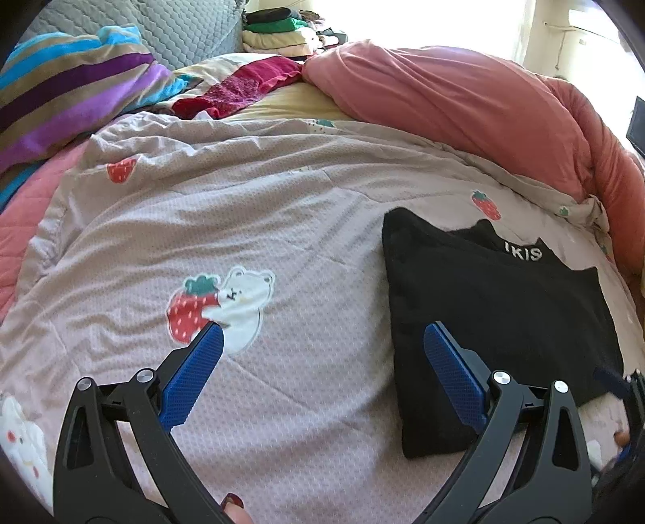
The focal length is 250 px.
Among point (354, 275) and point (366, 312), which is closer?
point (366, 312)

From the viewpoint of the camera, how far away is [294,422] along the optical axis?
132 millimetres

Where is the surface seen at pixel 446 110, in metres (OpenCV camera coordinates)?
(0.242, -0.285, 0.375)

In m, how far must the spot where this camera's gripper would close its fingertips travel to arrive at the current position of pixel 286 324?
0.066

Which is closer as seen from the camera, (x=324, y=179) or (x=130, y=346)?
(x=130, y=346)

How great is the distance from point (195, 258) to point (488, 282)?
0.297m

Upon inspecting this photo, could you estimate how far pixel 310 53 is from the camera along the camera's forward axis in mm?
1243

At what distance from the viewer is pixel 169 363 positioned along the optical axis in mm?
74

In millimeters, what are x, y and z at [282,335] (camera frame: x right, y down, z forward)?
(-30, 59, 182)

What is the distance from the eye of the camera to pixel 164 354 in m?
0.155

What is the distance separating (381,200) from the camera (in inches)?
11.99

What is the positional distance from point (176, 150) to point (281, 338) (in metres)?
0.289

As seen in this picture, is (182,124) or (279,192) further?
(182,124)

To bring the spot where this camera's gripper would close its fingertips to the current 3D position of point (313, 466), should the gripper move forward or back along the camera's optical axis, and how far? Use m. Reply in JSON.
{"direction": "back", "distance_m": 0.020}

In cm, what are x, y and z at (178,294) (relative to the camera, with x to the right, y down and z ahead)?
(-12.9, 3.3, 19.4)

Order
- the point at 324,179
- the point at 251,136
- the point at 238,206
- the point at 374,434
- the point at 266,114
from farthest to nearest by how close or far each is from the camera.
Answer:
1. the point at 266,114
2. the point at 251,136
3. the point at 324,179
4. the point at 238,206
5. the point at 374,434

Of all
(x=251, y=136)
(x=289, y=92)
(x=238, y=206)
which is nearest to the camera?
(x=238, y=206)

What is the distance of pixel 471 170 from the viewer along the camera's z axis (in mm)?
401

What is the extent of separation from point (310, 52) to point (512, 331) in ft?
5.938

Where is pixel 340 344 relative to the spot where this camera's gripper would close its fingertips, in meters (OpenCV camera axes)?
(0.014, 0.030, 0.045)

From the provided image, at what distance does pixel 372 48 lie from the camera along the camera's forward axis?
0.423m

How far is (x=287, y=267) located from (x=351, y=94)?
17.28 inches

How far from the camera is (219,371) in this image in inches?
6.12

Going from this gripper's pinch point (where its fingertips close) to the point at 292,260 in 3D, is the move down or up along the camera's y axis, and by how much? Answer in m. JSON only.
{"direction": "up", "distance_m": 0.031}

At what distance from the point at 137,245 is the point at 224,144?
0.183m

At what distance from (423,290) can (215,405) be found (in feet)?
0.604

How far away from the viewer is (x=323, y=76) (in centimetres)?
50.2
